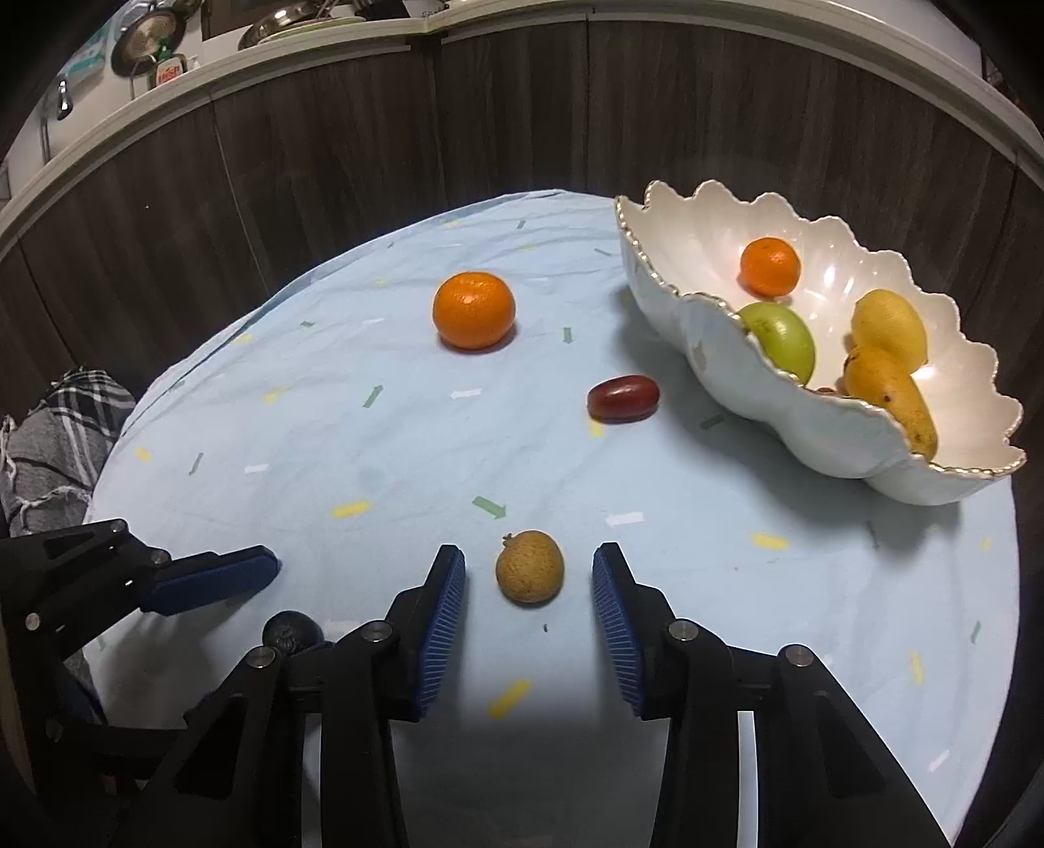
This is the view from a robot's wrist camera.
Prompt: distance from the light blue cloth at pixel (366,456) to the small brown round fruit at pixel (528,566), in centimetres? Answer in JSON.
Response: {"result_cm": 9.3}

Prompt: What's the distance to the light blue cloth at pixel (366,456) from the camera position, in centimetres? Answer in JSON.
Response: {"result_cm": 16.8}

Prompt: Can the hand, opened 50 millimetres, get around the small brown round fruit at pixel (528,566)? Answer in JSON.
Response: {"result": true}

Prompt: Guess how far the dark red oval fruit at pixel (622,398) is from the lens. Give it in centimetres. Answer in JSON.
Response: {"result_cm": 17.2}

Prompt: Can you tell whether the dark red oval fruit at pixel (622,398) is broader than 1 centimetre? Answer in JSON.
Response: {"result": true}

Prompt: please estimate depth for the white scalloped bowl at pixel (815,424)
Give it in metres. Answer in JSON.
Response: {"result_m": 0.112}

